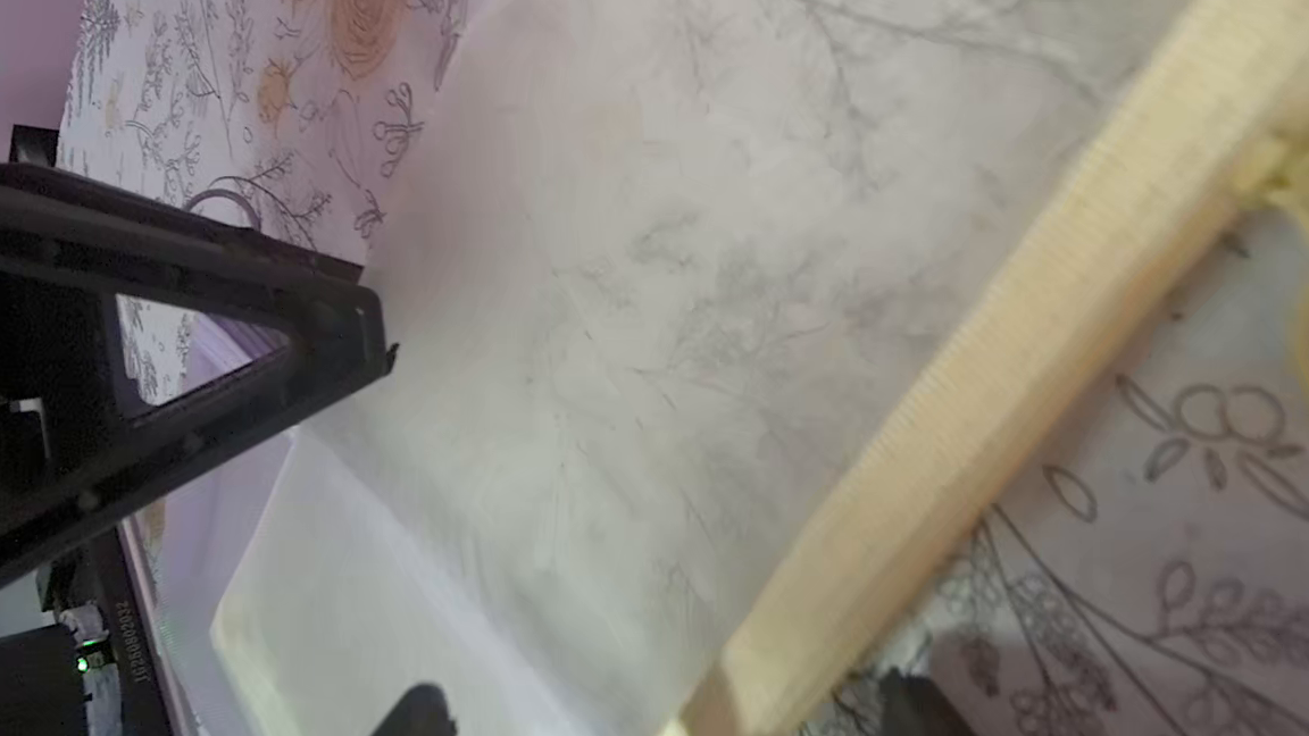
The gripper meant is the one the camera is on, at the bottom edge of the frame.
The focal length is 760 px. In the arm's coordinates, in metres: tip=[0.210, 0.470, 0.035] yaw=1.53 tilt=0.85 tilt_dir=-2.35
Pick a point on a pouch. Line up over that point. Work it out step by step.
Pouch: pixel (766, 224)
Spot straight below the gripper: (748, 689)
Gap right in the image ≈ 0.001 m
Gap up in the image ≈ 0.062 m
Image right, in the arm's axes = (cos(yaw), sin(yaw)) = (cos(1.53), sin(1.53)) = (0.041, 0.999)
Image up, in the arm's axes = (-sin(yaw), cos(yaw)) = (-0.999, 0.041)
Move = gap right × image right + gap up × image up = 0.001 × (0.041, 0.999) + 0.062 × (-0.999, 0.041) = (-0.062, 0.004) m
Goal = tip + move = (0.210, 0.470) + (-0.062, 0.004) = (0.148, 0.474) m
Distance to move = √((-0.062)² + 0.004²) = 0.062 m
Already lined up (within 0.02 m)? 0.062 ≥ 0.02, so no
